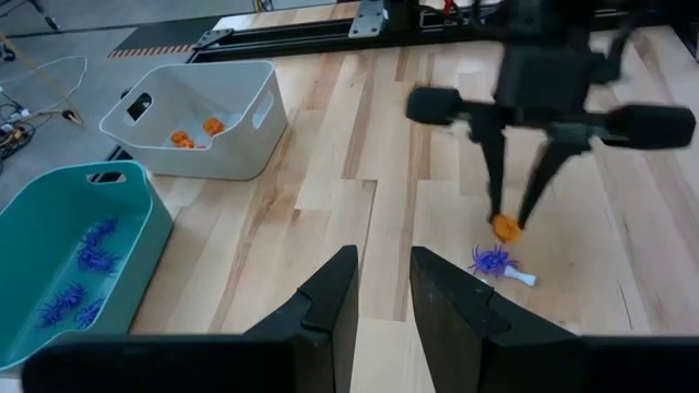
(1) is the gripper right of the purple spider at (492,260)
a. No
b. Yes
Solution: a
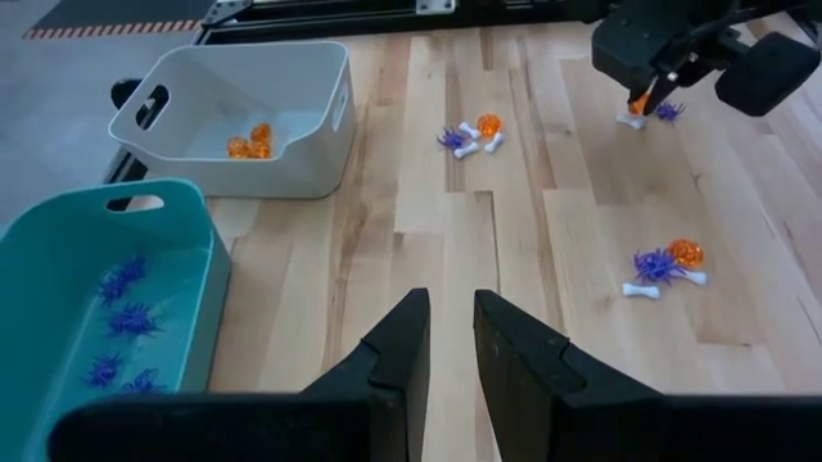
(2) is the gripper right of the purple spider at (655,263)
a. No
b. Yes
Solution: a
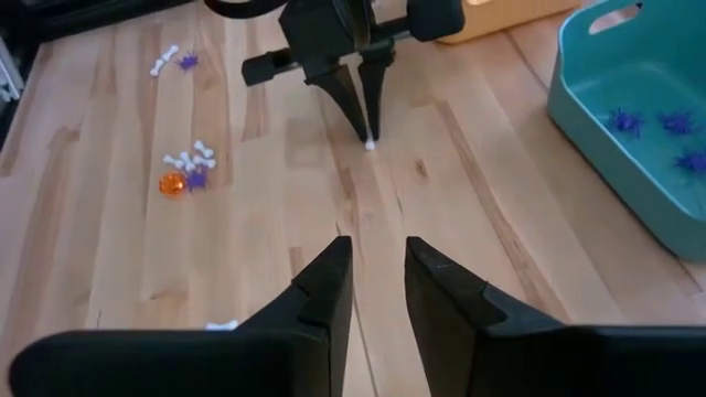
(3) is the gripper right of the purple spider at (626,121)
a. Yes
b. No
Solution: b
